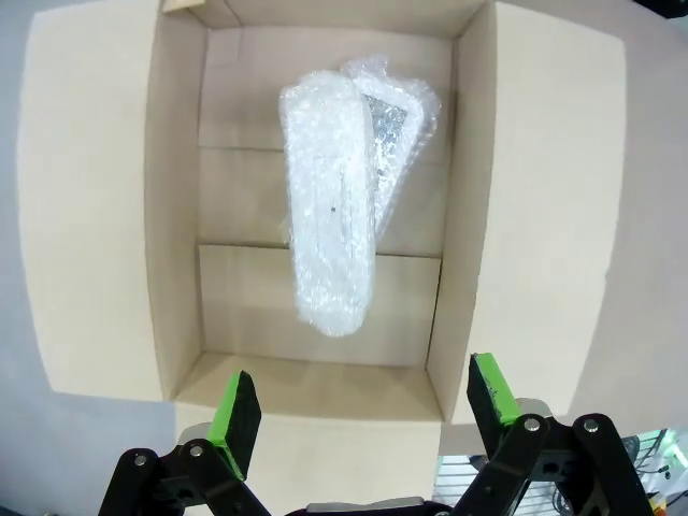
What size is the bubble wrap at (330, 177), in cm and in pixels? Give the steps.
Real size ≈ 17.2 cm
Endpoints: (322, 73), (343, 334)
Apparent size = √((343 - 322)² + (334 - 73)²) = 262 px
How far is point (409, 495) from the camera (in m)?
0.311
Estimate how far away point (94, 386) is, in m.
0.297
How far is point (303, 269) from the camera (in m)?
0.249
